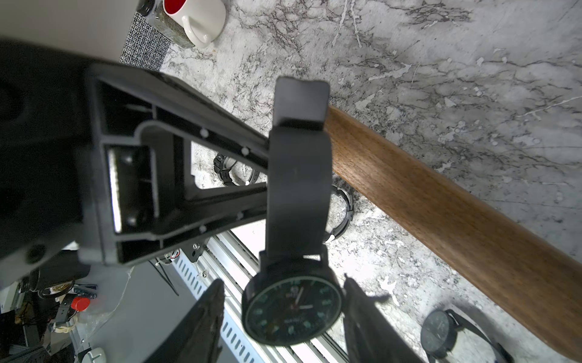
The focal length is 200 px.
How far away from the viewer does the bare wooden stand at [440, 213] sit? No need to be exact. I'd say 16 centimeters.
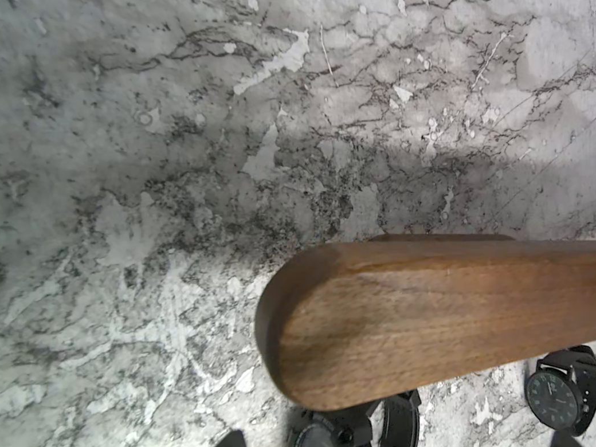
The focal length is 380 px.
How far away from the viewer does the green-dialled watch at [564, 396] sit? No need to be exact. I'd say 23 centimeters.
